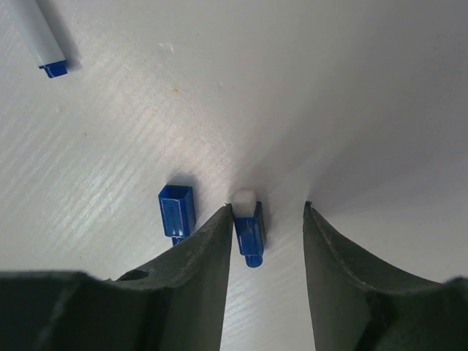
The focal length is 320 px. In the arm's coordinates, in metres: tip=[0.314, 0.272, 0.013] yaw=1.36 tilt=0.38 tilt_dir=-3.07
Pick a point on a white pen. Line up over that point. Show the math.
White pen: pixel (41, 42)
Where the gripper would land: (268, 206)
Error right in the image ≈ -0.085 m
Error up in the image ≈ 0.074 m
Image right, in the arm's axes = (cos(yaw), sin(yaw)) = (cos(1.36), sin(1.36)) = (0.209, 0.978)
Image up, in the arm's axes = (-sin(yaw), cos(yaw)) = (-0.978, 0.209)
Move = error right × image right + error up × image up = -0.085 × (0.209, 0.978) + 0.074 × (-0.978, 0.209) = (-0.090, -0.068) m
Target = tip + move = (0.314, 0.272) + (-0.090, -0.068) = (0.224, 0.204) m
Length of the move = √((-0.090)² + (-0.068)²) = 0.113 m
Lined up before moving (within 0.02 m)? 0.113 ≥ 0.02, so no
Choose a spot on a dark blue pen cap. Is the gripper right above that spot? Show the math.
Dark blue pen cap: pixel (176, 202)
Where the gripper would land: (268, 206)
Error right in the image ≈ -0.041 m
Error up in the image ≈ 0.007 m
Image right, in the arm's axes = (cos(yaw), sin(yaw)) = (cos(1.36), sin(1.36)) = (0.209, 0.978)
Image up, in the arm's axes = (-sin(yaw), cos(yaw)) = (-0.978, 0.209)
Move = error right × image right + error up × image up = -0.041 × (0.209, 0.978) + 0.007 × (-0.978, 0.209) = (-0.015, -0.039) m
Target = tip + move = (0.314, 0.272) + (-0.015, -0.039) = (0.299, 0.233) m
Length of the move = √((-0.015)² + (-0.039)²) = 0.042 m
Lined up (within 0.02 m)? 0.042 ≥ 0.02, so no
